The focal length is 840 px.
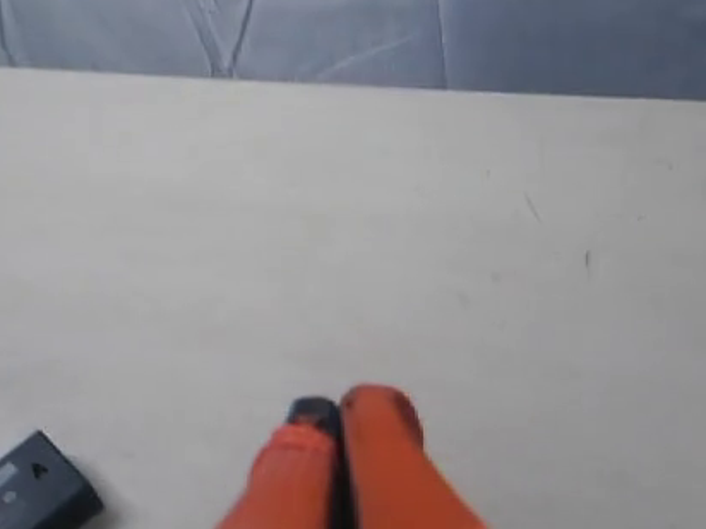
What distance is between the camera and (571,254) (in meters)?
0.55

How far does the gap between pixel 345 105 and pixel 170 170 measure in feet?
0.51

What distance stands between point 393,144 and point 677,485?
333 mm

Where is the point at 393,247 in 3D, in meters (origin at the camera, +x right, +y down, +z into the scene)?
(0.027, -0.012, 0.570)

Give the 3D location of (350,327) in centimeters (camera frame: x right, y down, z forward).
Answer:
(-0.2, 3.9, 52.2)

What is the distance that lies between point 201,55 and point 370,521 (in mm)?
891

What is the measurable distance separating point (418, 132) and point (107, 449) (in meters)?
0.34

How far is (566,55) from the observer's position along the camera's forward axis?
784 millimetres

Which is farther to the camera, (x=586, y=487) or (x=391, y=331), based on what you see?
(x=391, y=331)

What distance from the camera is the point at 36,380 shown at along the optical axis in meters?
0.52

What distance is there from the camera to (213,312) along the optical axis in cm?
54.7

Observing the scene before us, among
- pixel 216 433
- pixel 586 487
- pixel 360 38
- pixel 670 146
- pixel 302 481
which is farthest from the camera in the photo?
pixel 360 38

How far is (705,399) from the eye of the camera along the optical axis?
453 mm

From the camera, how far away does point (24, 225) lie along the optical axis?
2.106 ft

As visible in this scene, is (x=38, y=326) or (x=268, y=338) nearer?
(x=268, y=338)

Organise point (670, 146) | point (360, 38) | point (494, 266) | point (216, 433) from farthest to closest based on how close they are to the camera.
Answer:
point (360, 38), point (670, 146), point (494, 266), point (216, 433)

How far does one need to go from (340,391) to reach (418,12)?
1.478 ft

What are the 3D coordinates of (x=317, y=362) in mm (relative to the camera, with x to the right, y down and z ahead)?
(-21, 58, 505)

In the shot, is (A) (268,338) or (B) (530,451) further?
(A) (268,338)

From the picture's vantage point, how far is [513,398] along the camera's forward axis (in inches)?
18.49

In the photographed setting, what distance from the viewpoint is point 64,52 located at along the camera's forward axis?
0.97m

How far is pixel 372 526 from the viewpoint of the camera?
83 mm

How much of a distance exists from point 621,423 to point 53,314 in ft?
1.19
